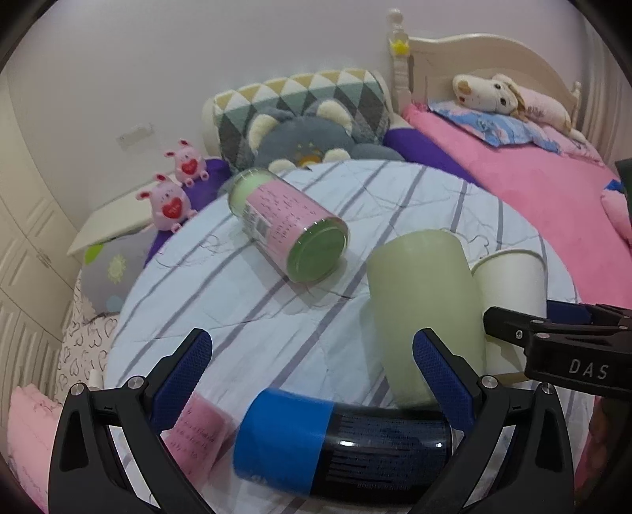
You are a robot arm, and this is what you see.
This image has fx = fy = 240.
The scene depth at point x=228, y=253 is 259 millimeters.
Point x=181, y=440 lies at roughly 96 millimeters from the camera.
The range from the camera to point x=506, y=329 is 100 millimeters.
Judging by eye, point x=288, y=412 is 103 millimeters from the camera.
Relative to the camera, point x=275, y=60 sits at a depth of 732 millimeters.
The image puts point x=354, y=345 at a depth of 176 millimeters.
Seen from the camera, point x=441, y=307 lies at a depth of 118 millimeters.
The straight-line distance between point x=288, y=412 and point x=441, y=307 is 97 millimeters.
